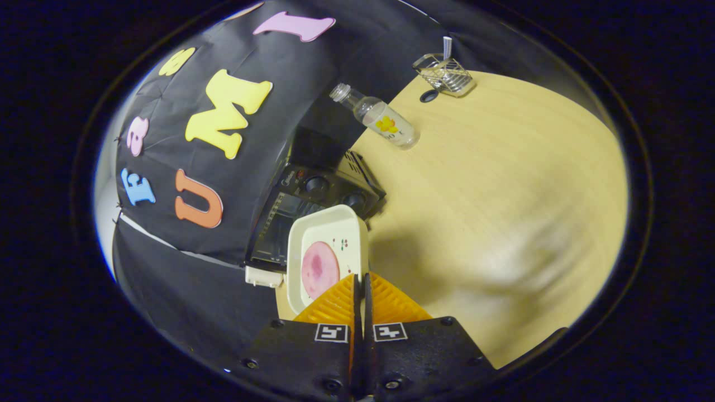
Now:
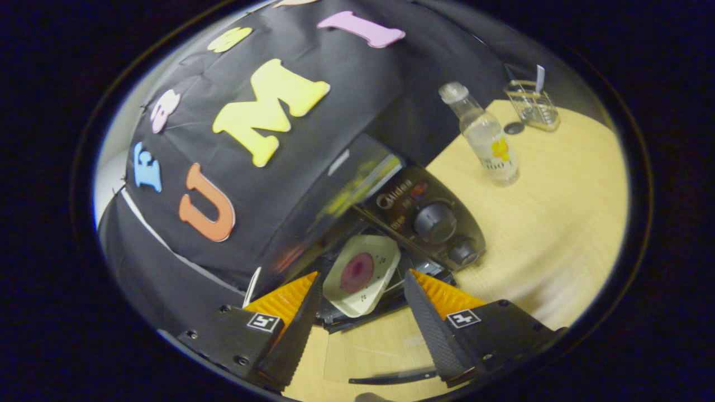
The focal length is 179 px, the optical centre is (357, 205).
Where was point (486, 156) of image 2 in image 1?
[377, 131]
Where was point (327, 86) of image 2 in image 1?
[270, 84]
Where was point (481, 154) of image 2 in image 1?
[375, 130]
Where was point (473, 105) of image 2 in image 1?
[358, 97]
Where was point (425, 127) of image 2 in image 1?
hidden
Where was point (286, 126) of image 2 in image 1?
[244, 123]
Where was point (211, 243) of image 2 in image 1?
[208, 230]
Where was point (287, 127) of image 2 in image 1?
[245, 124]
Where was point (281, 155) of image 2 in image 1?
[246, 146]
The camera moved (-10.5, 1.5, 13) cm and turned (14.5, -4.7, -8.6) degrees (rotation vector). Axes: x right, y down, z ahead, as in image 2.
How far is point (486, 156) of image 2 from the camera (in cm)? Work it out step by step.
Same point in image 1: (377, 131)
Lens distortion: too large to triangulate
Estimated depth ≈ 20.3 cm
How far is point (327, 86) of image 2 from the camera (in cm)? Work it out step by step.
Same point in image 1: (270, 84)
Lens distortion: too large to triangulate
Estimated depth ≈ 40.1 cm
